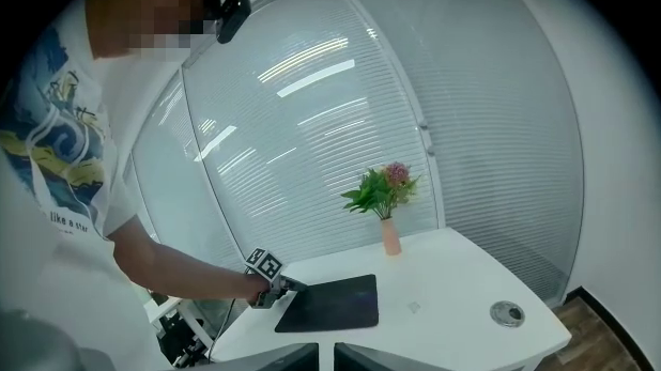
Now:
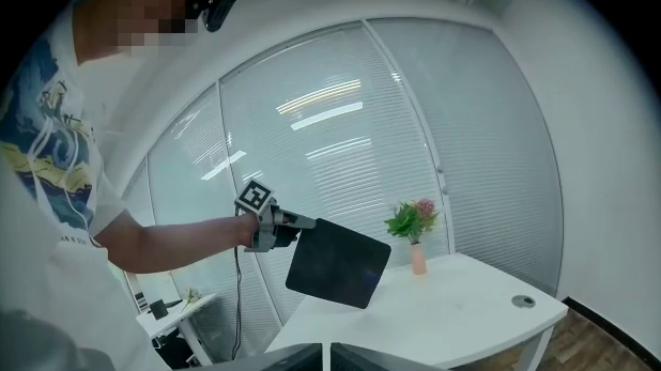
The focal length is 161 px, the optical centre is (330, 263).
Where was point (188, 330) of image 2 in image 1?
[188, 313]
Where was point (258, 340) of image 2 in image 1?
hidden
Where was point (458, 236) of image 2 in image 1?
[449, 207]
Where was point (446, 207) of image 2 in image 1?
[433, 172]
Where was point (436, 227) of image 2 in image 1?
[416, 197]
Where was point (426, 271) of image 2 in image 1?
[400, 250]
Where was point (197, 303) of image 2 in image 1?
hidden
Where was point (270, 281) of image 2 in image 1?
hidden
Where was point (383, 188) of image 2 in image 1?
[353, 153]
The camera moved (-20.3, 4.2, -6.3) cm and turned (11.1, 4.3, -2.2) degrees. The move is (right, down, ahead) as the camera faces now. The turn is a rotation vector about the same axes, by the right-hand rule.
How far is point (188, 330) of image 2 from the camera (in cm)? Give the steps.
In image 1: (188, 313)
Lens distortion: too large to triangulate
Depth by eye ≈ 88.7 cm
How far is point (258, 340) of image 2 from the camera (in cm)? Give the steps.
In image 1: hidden, so can't triangulate
Depth by eye ≈ 118.7 cm
